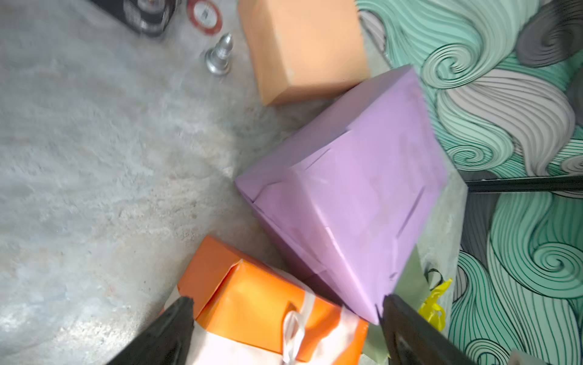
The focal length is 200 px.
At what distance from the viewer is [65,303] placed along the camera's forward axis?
172 mm

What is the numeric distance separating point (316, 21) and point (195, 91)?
0.177 metres

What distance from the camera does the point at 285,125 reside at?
304mm

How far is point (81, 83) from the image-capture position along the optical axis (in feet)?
0.608

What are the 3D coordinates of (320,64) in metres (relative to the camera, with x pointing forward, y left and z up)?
(0.264, -0.042, 0.148)

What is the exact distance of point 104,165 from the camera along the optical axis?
19.1cm

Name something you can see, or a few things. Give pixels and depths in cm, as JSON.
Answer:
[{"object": "red-rimmed disc", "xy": [203, 14], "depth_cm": 24.6}, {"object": "small metal stud", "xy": [219, 59], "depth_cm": 22.7}]

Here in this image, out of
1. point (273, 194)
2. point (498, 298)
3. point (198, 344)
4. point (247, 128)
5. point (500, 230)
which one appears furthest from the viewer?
point (500, 230)

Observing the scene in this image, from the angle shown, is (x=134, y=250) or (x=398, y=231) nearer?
(x=134, y=250)

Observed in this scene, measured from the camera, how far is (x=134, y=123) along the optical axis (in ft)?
0.672

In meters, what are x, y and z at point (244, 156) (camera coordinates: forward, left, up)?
(0.267, 0.056, 0.036)

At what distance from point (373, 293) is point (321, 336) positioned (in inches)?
2.45

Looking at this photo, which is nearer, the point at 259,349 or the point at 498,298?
the point at 259,349

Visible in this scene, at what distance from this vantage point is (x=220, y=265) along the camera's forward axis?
15.6 cm

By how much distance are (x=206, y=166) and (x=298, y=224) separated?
13.1 centimetres

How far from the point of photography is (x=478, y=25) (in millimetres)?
394

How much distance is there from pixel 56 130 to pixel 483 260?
1.006m

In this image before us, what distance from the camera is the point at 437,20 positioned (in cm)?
40.8
